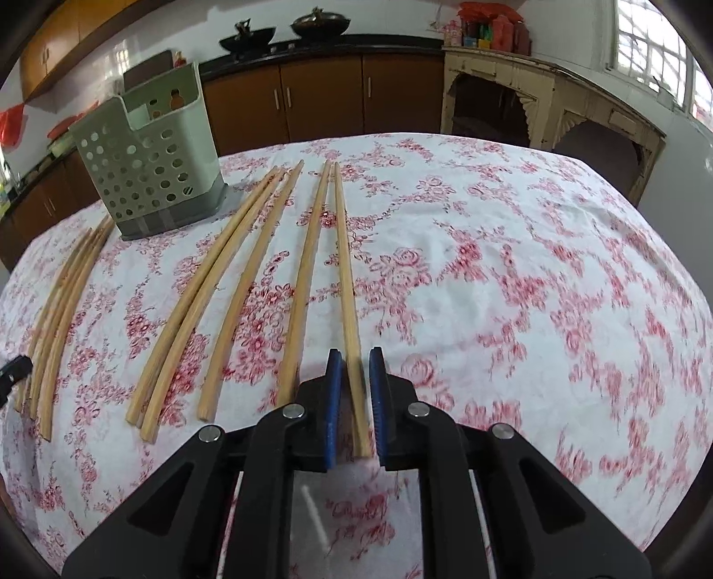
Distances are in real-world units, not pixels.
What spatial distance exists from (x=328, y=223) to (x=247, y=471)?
0.592 ft

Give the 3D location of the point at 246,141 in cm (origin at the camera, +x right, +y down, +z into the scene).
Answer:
(-56.0, -75.8, 118.0)

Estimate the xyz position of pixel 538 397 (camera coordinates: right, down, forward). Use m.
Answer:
(0.096, 0.057, 0.112)

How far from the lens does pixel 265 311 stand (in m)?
0.153

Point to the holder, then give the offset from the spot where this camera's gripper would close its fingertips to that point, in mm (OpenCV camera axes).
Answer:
[154, 163], offset (-169, -142, 37)

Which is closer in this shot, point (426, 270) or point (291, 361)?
point (291, 361)

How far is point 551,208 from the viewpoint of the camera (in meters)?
0.229

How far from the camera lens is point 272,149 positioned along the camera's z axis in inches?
12.40

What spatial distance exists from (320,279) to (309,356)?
0.052 m

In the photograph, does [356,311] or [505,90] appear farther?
[505,90]

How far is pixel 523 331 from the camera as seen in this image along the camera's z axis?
0.139m

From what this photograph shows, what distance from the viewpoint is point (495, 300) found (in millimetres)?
153

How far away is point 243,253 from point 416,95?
1.374m

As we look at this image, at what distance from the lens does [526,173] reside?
11.07 inches

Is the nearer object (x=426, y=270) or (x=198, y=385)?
(x=198, y=385)

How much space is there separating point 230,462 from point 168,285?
0.158 m

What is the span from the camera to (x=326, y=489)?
3.66 inches

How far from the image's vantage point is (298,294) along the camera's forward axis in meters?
0.157
